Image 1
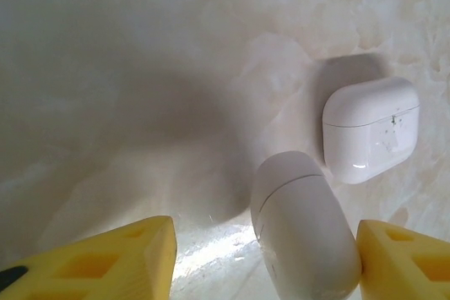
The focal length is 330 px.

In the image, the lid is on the right.
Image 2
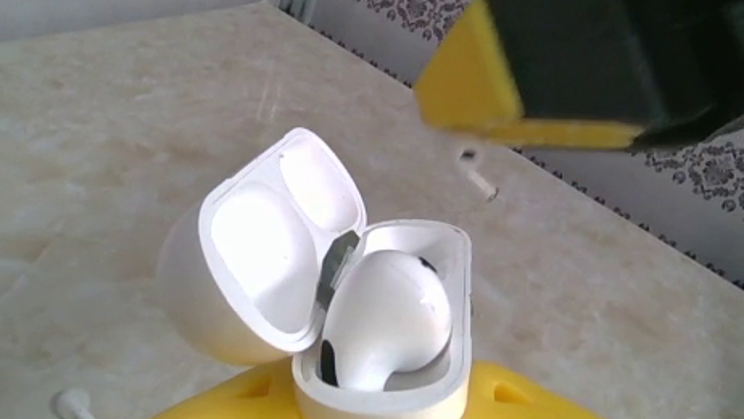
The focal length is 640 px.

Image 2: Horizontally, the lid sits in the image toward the left.
